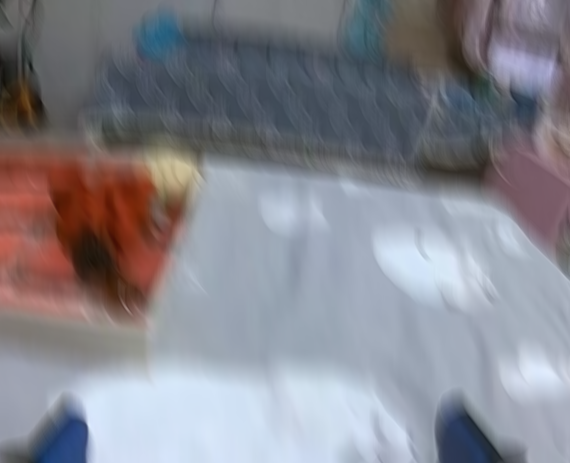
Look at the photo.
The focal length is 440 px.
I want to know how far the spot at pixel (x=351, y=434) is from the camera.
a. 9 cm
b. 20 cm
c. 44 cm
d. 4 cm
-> b
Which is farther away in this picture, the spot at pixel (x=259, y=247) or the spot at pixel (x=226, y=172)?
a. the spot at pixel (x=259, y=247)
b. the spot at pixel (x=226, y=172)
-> b
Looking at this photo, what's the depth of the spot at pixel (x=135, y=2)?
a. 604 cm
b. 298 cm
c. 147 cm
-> b
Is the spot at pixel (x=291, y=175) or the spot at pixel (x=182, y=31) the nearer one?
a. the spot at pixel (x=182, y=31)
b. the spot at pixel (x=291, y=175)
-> b
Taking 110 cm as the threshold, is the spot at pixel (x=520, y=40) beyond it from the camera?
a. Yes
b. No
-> a
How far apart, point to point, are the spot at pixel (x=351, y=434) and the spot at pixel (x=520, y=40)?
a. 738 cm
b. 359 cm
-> b
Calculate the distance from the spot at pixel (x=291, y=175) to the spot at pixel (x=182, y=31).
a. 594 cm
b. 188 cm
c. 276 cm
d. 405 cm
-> c
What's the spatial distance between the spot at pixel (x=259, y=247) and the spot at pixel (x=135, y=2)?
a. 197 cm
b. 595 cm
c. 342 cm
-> c
